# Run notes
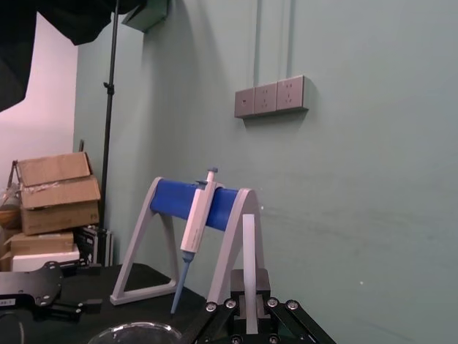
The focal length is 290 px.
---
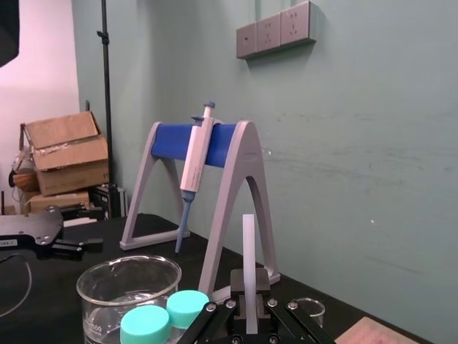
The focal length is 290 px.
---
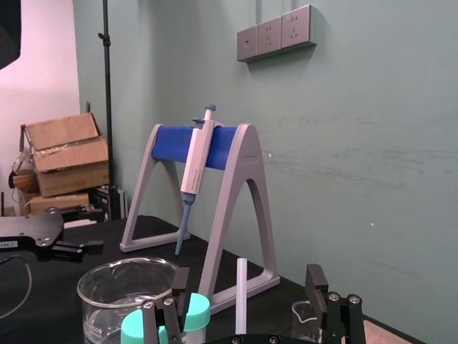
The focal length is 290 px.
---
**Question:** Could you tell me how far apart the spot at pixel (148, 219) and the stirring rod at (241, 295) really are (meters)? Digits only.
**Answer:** 0.703

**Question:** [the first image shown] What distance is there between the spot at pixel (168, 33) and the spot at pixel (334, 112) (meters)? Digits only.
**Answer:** 0.986

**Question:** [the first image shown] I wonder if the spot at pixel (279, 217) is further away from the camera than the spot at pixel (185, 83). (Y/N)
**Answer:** N.

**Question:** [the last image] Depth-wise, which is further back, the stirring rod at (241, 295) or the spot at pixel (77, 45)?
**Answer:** spot at pixel (77, 45)

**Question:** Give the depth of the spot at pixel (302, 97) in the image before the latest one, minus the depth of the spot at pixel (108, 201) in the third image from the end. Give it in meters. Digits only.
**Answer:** -1.064

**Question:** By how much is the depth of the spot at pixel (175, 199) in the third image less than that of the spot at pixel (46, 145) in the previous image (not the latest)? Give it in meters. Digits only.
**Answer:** 0.960

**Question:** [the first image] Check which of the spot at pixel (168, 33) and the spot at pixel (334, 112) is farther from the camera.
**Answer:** spot at pixel (168, 33)

